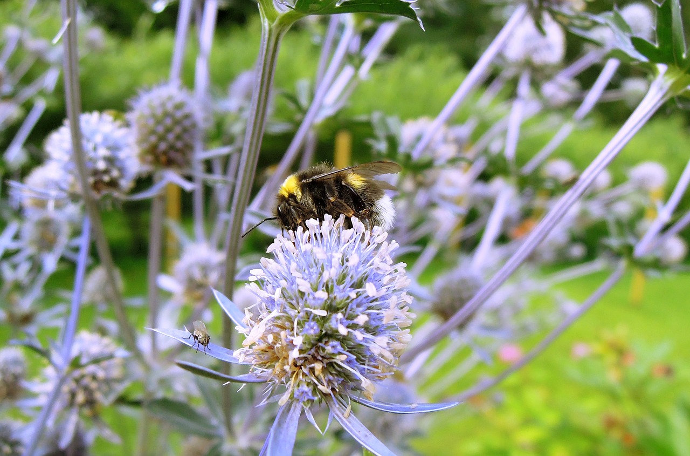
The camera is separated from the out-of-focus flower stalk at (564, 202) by 0.112 meters.
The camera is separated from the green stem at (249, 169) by 0.093 meters.
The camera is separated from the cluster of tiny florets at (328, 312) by 0.093 meters.
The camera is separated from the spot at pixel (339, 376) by 0.093 meters.
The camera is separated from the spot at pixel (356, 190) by 0.109 meters.
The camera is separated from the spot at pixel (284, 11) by 0.089 meters.
